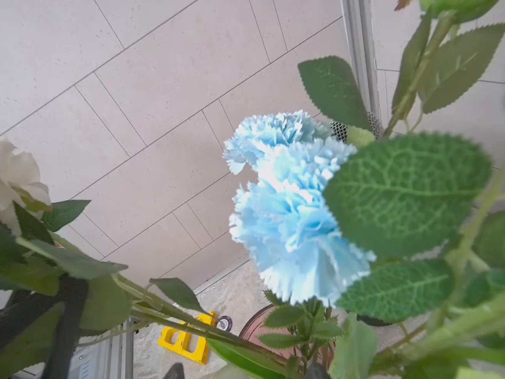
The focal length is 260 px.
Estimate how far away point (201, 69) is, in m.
0.46
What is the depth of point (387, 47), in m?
0.47
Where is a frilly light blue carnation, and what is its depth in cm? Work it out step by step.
Pixel: (262, 132)
Edge pixels: (223, 154), (311, 117)
Apparent span = √((311 − 223)² + (154 − 117)²) = 95 px
Real span ≈ 6.2 cm
Depth = focal length × real span / apparent span = 260 × 6.2 / 95 = 17.0 cm
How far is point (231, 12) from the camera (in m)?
0.43
